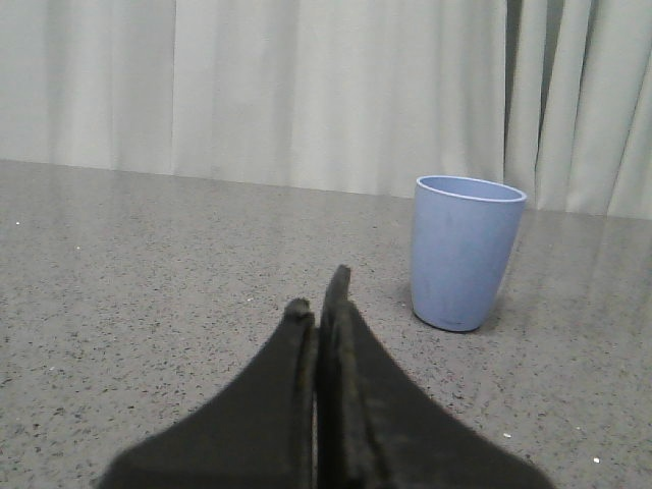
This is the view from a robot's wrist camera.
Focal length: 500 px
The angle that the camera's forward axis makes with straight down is 71°.
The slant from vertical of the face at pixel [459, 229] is 6°.
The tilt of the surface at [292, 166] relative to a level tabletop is 88°.
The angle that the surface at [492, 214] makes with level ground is 83°.
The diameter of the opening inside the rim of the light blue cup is 2.9 inches.
